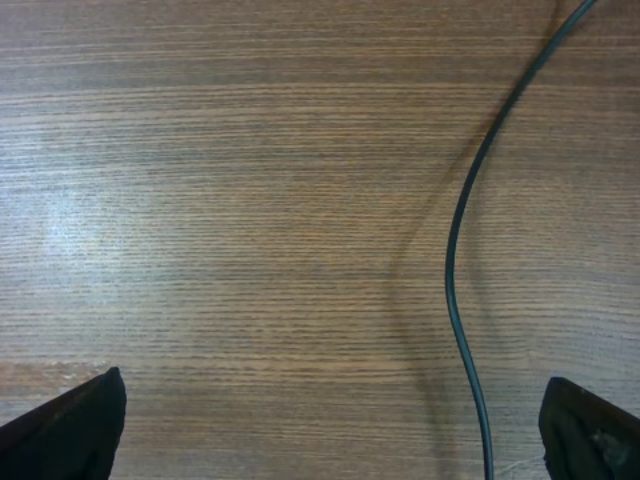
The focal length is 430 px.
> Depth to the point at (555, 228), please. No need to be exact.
Approx. 215 mm.
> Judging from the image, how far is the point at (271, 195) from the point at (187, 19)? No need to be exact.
Approx. 104 mm.
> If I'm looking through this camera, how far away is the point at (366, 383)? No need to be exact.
Approx. 215 mm.
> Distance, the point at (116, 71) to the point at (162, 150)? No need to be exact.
Approx. 49 mm.
